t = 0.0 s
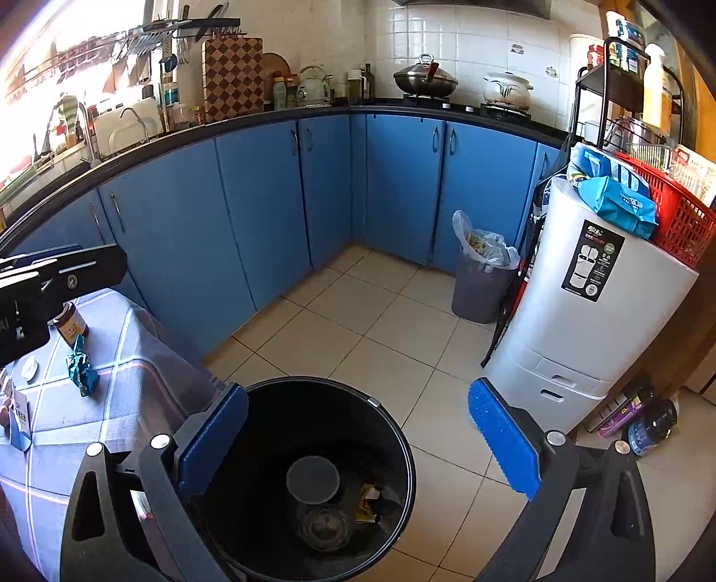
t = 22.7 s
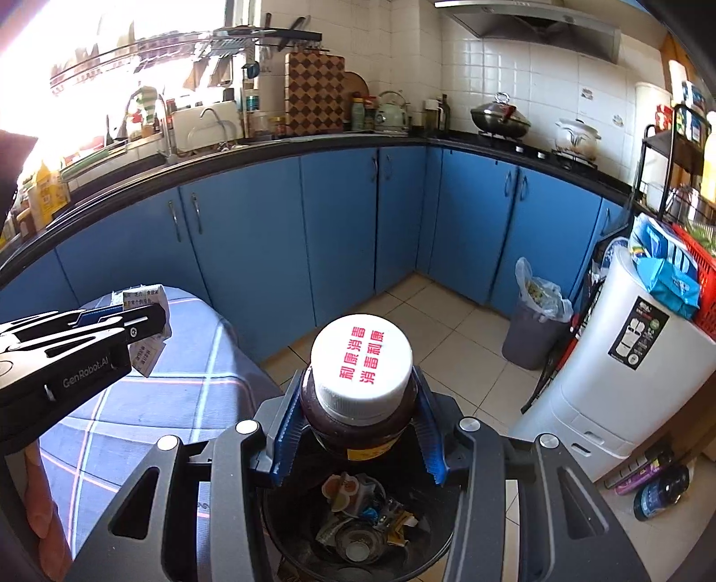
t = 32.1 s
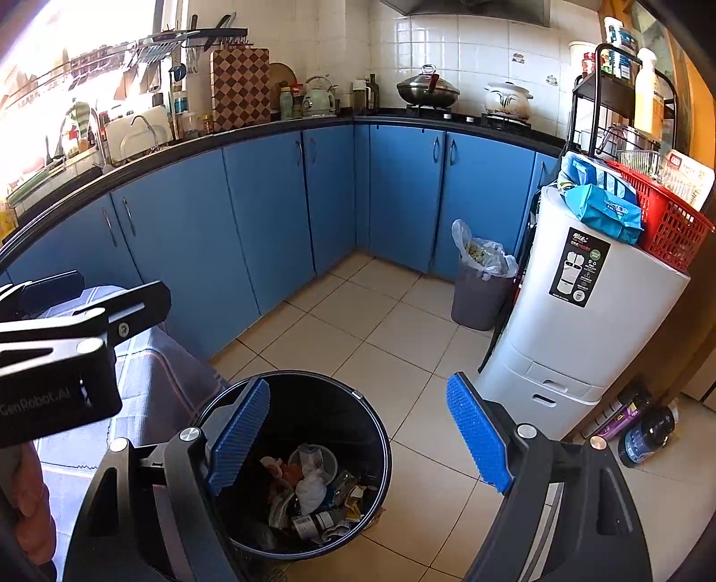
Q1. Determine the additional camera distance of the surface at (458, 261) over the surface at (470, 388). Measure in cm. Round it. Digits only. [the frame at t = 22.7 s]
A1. 36

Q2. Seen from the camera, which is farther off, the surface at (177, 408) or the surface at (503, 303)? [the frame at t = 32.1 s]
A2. surface at (503, 303)

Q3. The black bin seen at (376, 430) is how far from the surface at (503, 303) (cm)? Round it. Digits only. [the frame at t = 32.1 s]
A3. 94

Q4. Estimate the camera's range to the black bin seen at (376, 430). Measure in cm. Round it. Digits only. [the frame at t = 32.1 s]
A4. 26

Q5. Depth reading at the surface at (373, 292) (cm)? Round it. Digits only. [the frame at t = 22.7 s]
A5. 135

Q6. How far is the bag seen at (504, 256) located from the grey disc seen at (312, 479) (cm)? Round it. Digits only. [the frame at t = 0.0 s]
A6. 93

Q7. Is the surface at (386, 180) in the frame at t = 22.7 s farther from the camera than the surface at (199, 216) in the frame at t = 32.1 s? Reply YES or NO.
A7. YES.

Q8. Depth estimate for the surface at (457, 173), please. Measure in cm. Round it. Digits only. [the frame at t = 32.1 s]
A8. 100

